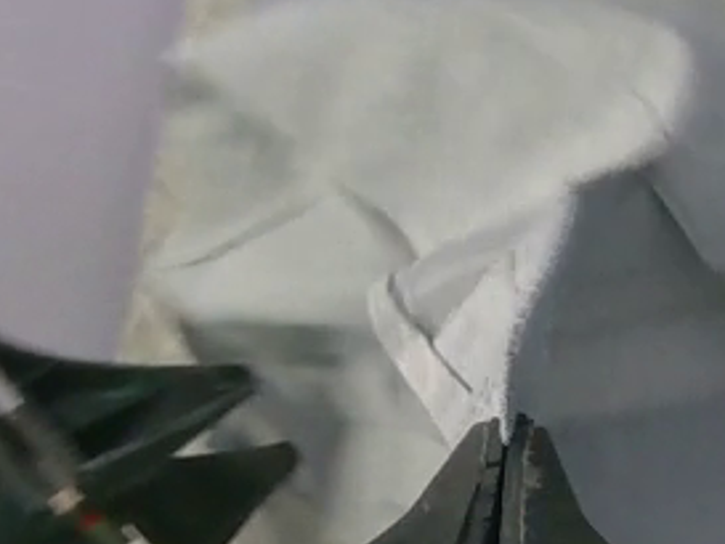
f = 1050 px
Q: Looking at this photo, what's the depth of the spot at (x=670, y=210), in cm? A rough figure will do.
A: around 28 cm
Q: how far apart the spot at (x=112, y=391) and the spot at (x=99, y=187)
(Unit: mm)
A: around 275 mm
